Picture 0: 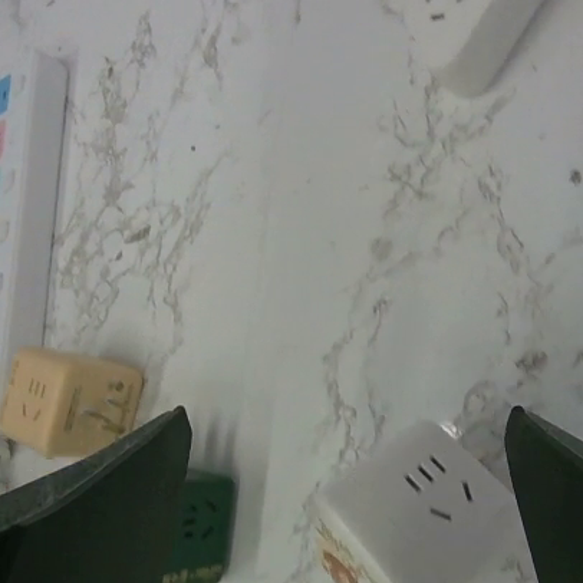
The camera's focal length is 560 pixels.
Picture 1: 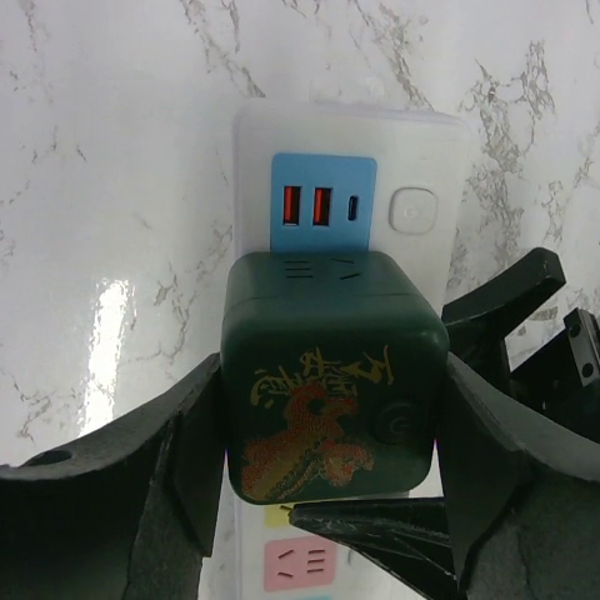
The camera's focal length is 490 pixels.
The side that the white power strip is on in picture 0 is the left.
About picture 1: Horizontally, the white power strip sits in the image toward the right.
